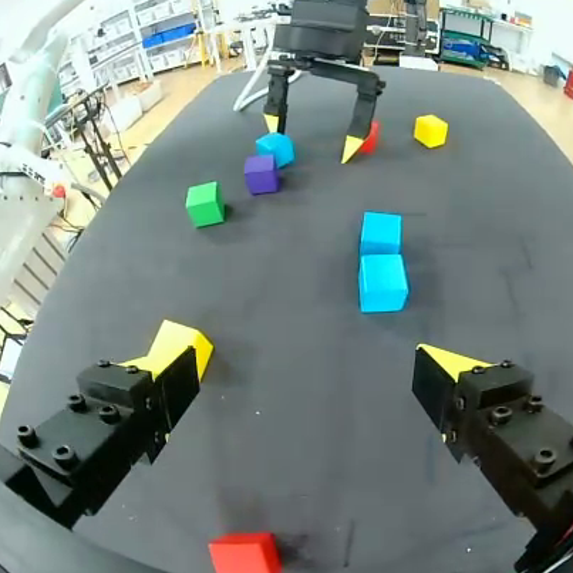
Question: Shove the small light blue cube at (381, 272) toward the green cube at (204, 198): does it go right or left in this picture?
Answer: left

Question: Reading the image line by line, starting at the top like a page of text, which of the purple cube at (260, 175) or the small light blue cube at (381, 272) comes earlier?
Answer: the purple cube

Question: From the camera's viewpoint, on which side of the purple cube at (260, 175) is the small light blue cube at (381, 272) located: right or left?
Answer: right

